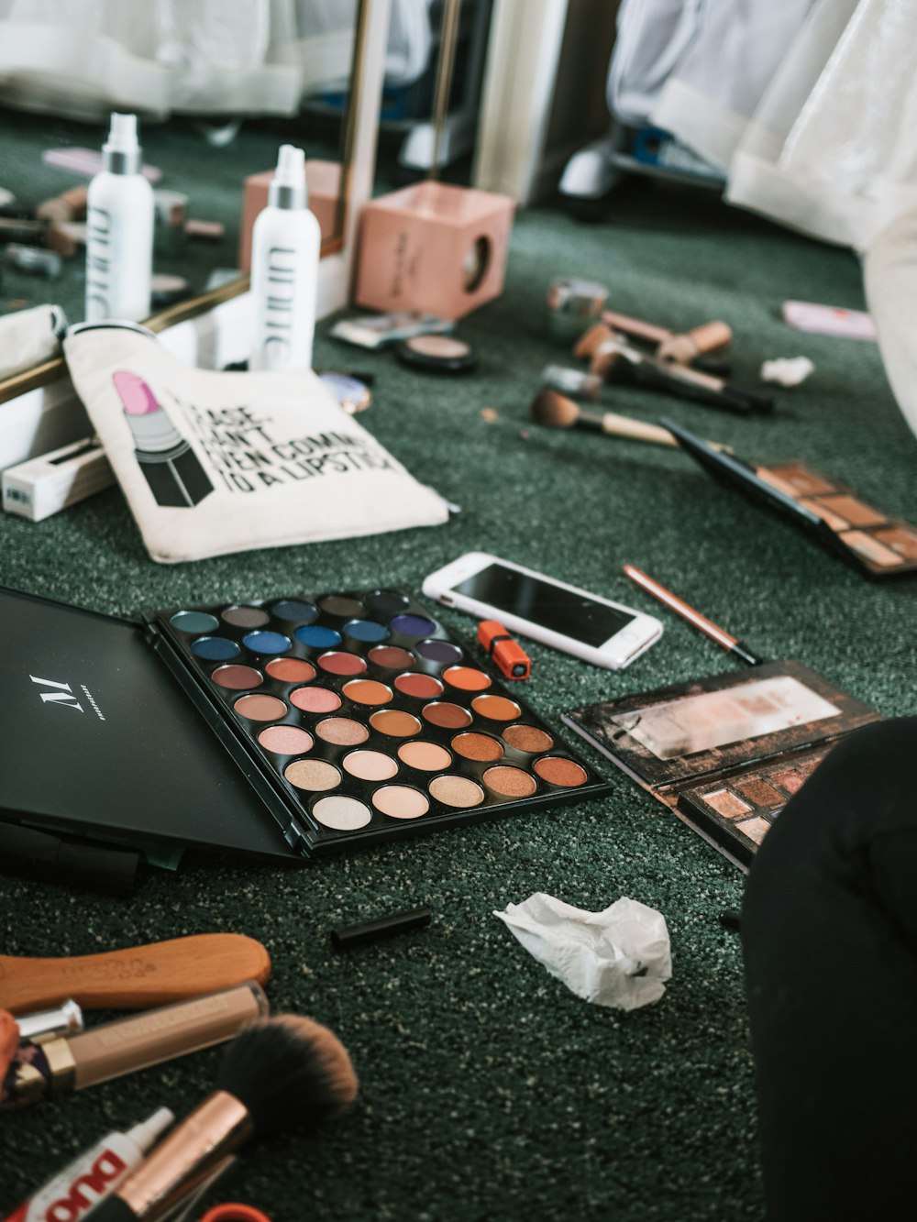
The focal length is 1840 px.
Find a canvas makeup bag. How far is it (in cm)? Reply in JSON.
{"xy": [233, 451], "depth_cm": 105.6}
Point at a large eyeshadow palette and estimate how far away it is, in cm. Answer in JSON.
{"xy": [362, 718], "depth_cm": 86.5}
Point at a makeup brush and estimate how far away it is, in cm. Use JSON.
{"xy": [600, 422], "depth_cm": 128.3}
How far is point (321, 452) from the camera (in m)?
1.086
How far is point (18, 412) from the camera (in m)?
1.048
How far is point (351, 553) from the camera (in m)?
1.048
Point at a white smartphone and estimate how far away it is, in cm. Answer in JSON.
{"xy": [546, 610], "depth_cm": 100.1}
